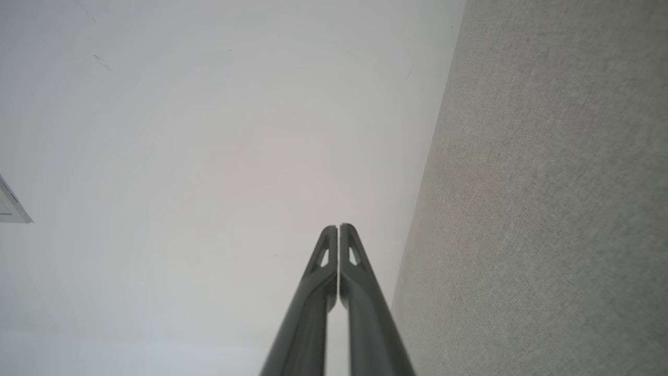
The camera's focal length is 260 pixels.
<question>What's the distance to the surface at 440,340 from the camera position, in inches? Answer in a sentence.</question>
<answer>In this image, the depth of the surface at 440,340 is roughly 12 in.</answer>
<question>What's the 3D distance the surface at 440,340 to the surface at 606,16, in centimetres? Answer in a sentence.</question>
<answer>The direct distance between the surface at 440,340 and the surface at 606,16 works out to 34 cm.</answer>
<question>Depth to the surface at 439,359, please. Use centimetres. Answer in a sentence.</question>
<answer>In this image, the depth of the surface at 439,359 is roughly 31 cm.</answer>
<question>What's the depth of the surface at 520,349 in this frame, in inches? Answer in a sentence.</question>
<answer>The surface at 520,349 has a depth from the camera of 7 in.</answer>
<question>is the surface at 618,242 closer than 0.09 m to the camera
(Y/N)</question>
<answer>N</answer>
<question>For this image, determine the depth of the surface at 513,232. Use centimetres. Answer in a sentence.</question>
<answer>The distance between the lens and the surface at 513,232 is 19 cm.</answer>
